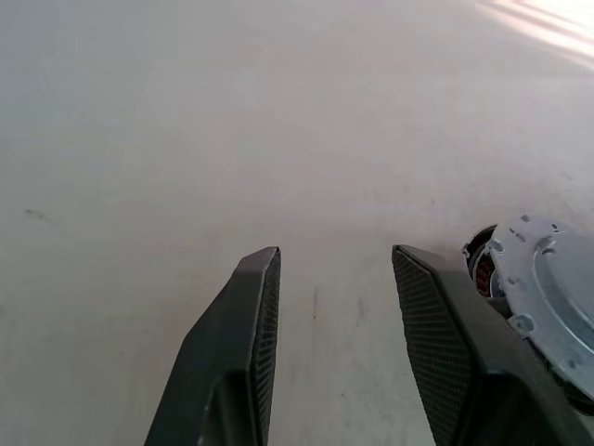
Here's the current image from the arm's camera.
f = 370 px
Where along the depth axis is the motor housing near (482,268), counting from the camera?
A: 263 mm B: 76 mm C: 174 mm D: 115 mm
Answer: C
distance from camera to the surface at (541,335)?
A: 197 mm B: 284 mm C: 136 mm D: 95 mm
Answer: C
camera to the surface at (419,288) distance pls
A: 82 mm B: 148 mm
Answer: A
